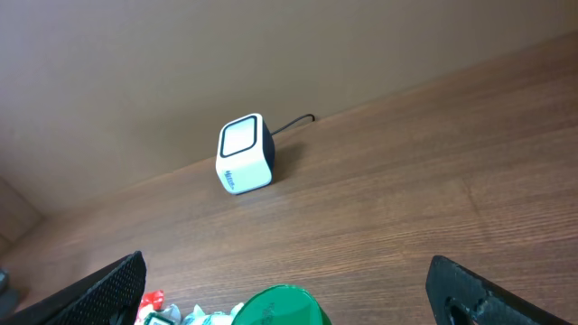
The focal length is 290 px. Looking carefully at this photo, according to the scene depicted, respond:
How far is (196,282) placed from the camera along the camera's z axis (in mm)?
366

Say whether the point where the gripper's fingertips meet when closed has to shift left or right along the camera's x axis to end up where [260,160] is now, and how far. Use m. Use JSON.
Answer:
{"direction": "left", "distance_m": 0.040}

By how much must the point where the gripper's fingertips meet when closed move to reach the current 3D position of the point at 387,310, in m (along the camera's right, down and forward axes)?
(0.084, 0.088, 0.145)

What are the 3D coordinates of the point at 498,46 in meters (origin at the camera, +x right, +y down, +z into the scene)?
(0.362, -0.196, 0.493)

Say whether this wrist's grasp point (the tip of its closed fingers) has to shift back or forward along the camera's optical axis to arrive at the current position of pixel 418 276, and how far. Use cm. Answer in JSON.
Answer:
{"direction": "forward", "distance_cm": 15.7}

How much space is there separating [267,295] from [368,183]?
0.227 meters

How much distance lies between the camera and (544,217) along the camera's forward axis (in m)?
0.247

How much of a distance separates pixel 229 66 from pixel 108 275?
551 millimetres

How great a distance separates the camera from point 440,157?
36.4 cm

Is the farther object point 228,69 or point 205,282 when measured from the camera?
point 228,69

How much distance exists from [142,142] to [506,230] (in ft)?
2.356

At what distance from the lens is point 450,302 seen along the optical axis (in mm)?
82

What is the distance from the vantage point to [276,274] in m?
0.320

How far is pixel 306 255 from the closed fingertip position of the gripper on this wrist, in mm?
242

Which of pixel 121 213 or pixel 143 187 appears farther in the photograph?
pixel 143 187

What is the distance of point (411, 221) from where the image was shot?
303mm

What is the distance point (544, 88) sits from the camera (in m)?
0.385

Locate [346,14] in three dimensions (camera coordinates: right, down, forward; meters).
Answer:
(0.103, -0.252, 0.500)

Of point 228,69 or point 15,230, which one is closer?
point 228,69

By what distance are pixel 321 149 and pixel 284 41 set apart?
0.213 m

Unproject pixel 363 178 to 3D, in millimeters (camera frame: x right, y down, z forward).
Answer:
(104, 22, 395)

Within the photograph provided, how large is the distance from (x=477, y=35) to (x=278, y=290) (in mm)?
531

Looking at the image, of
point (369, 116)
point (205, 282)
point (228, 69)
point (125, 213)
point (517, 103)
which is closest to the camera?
point (205, 282)

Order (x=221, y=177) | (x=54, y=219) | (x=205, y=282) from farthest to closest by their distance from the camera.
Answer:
(x=54, y=219) → (x=221, y=177) → (x=205, y=282)

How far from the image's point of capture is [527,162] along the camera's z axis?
30.0 centimetres

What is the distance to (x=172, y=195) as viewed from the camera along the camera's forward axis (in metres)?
0.617

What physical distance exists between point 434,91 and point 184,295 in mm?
498
